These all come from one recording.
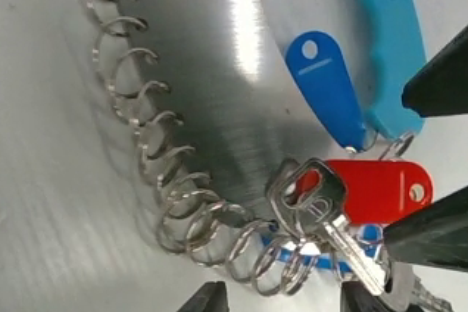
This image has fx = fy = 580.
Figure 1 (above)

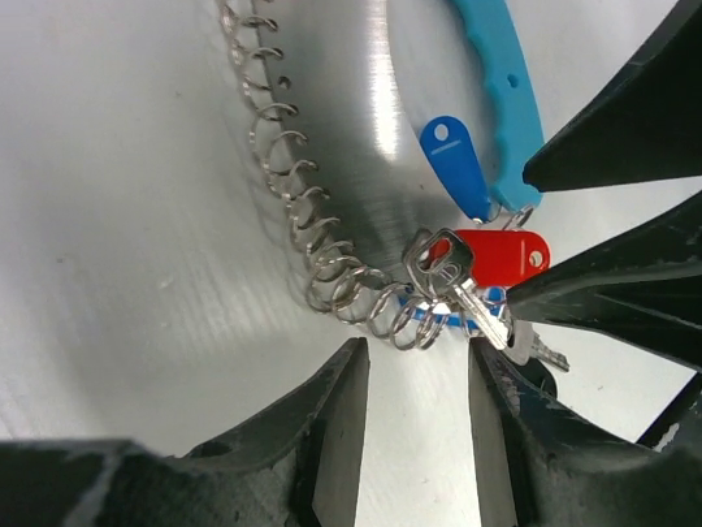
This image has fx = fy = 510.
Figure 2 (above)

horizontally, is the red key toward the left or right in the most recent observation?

right

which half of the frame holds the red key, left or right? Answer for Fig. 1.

right

